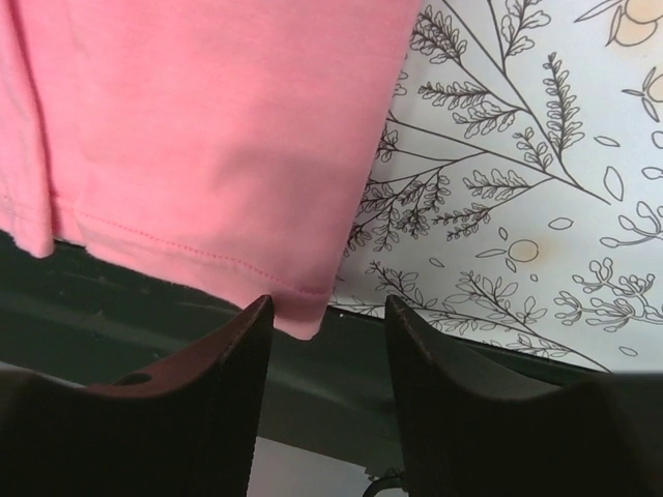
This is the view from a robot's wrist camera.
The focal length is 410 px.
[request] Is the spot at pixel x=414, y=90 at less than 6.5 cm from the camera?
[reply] Nope
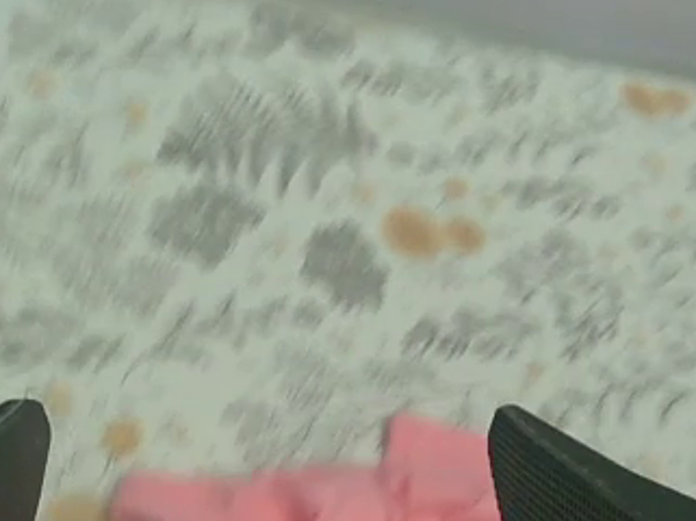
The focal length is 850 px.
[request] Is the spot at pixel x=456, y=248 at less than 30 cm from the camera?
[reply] Nope
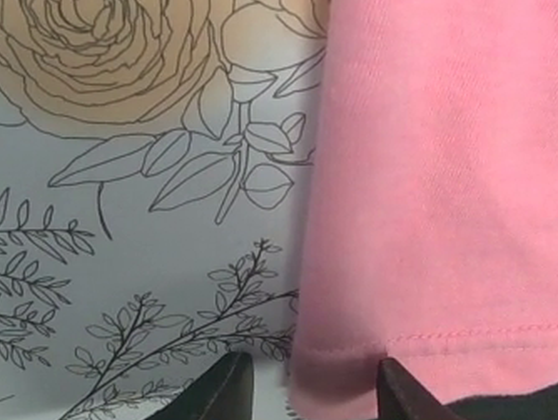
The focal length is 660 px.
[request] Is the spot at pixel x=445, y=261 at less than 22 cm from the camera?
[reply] Yep
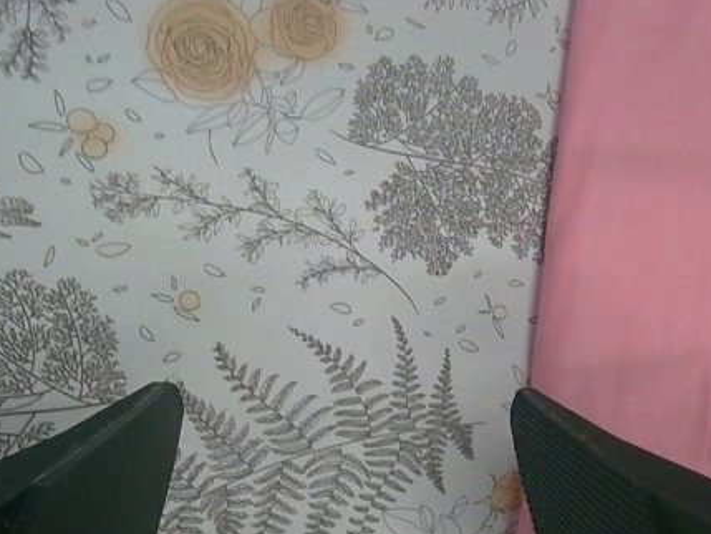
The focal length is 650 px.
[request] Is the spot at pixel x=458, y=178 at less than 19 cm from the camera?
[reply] Nope
